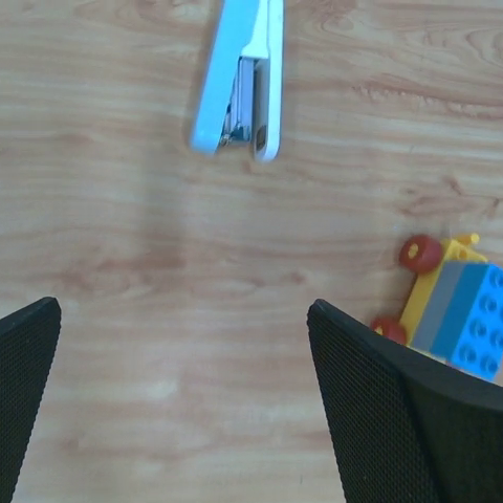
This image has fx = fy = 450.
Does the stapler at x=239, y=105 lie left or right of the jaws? right
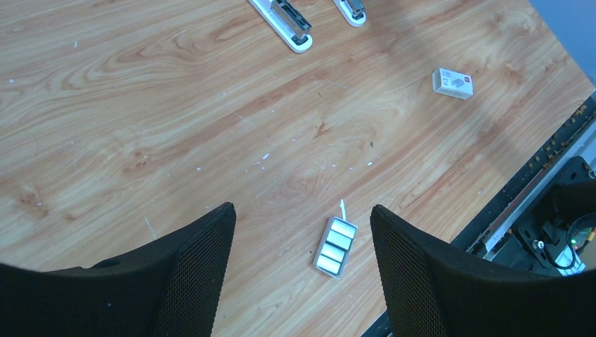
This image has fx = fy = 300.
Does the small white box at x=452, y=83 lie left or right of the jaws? right
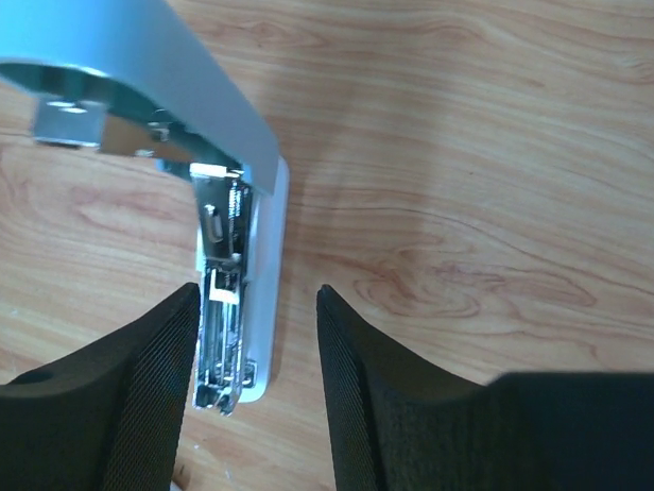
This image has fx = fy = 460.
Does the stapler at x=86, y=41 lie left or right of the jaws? left
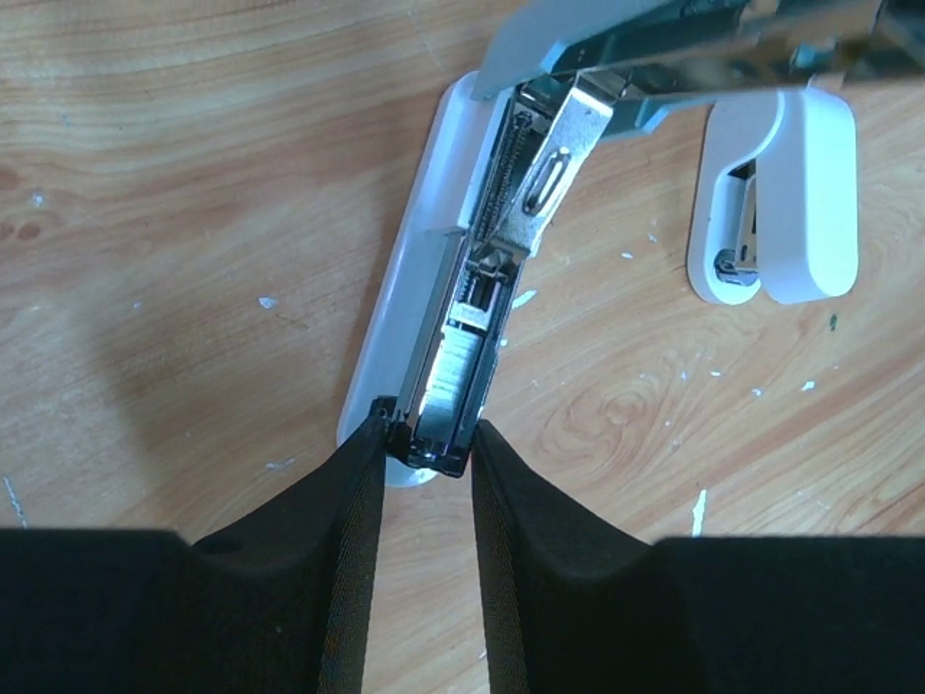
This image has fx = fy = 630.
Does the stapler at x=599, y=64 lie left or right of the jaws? right
